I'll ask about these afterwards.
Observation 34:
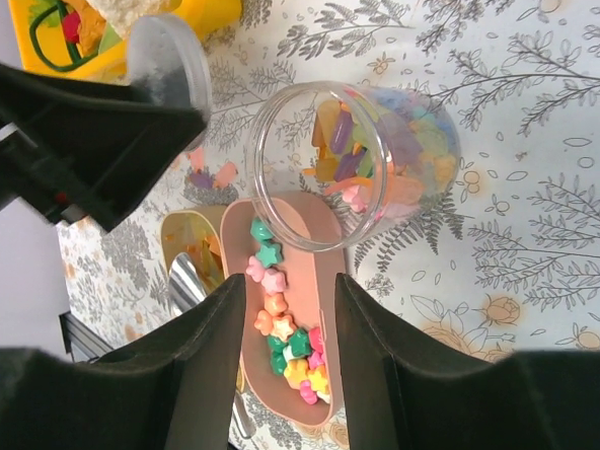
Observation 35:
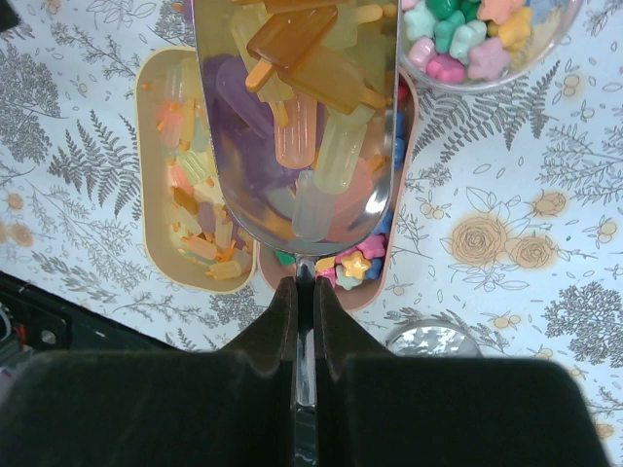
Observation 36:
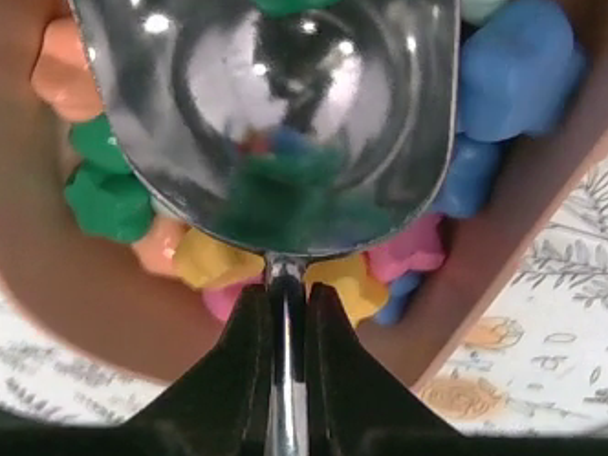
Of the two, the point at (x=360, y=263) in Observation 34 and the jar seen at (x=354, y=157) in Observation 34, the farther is the point at (x=360, y=263) in Observation 34.
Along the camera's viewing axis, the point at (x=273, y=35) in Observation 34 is 31 cm out.
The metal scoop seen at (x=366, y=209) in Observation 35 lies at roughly 13 cm from the camera.
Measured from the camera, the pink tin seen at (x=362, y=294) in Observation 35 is 31 cm away.
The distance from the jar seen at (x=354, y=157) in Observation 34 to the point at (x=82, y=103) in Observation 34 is 14 cm.
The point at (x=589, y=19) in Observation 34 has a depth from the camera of 19 cm.
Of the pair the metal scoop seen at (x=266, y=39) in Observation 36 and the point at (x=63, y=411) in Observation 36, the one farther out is the point at (x=63, y=411) in Observation 36.
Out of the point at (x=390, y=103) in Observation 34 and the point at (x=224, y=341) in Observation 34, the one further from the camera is the point at (x=390, y=103) in Observation 34.
